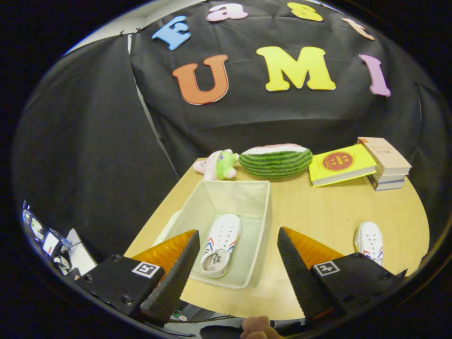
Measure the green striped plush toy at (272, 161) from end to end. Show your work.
Actual span ≈ 29.2 cm
Edges: (241, 165), (312, 157)
Span in pixels = √((312 - 241)² + (165 - 157)²) = 71 px
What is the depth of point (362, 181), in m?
0.48
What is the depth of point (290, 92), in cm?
61.9
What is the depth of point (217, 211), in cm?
47.2
